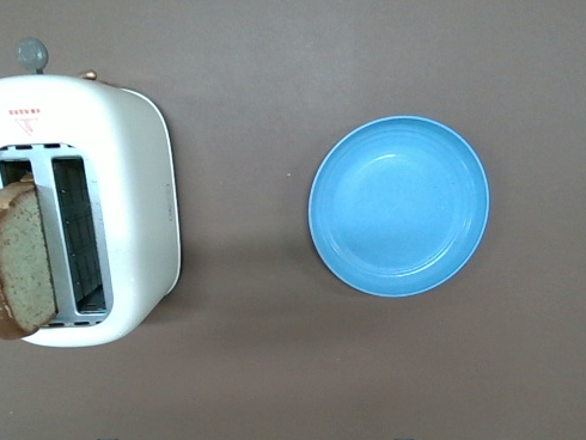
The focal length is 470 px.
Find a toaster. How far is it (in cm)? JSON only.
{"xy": [90, 138], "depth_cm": 35.2}
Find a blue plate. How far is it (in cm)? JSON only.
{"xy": [398, 194], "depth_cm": 52.0}
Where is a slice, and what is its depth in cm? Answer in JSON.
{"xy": [2, 233], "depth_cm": 31.2}
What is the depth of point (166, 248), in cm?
47.0
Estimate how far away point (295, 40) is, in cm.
48.0
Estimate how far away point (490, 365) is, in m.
0.581
